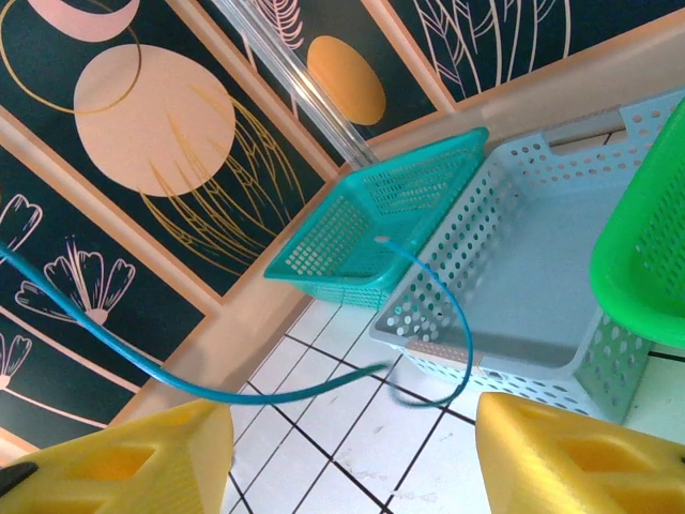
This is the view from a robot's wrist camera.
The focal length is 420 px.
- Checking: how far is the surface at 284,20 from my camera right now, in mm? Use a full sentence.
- The distance between the lens and the surface at 284,20 is 731 millimetres.
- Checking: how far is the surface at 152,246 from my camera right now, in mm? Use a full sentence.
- The distance between the lens and the surface at 152,246 is 713 millimetres.
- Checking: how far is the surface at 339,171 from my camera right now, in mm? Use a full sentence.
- The distance between the lens and the surface at 339,171 is 880 millimetres.
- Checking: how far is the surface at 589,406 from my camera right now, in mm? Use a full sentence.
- The distance between the lens and the surface at 589,406 is 267 millimetres.
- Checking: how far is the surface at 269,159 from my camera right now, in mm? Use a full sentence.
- The distance between the lens and the surface at 269,159 is 806 millimetres.
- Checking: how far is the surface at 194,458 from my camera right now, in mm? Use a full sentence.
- The distance between the lens and the surface at 194,458 is 73 millimetres.
